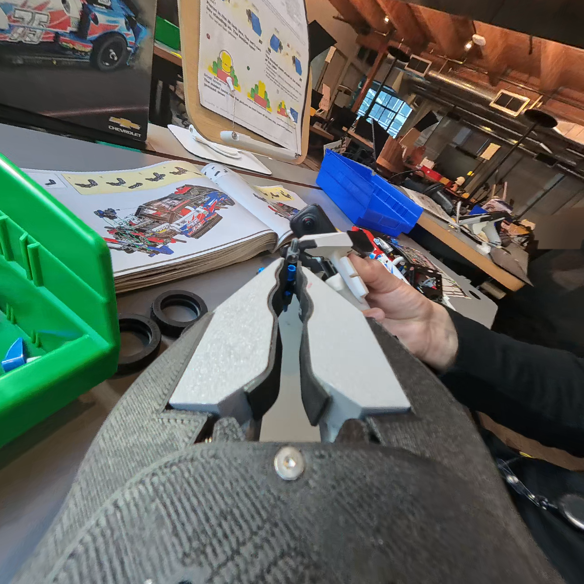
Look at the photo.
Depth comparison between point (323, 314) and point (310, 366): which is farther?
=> point (323, 314)
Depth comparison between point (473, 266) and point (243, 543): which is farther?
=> point (473, 266)
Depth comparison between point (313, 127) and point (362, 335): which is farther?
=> point (313, 127)
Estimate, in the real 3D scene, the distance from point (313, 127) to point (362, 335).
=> 253.8 centimetres
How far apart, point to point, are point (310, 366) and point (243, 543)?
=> 4.2 centimetres
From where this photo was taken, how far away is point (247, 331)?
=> 8.8 centimetres
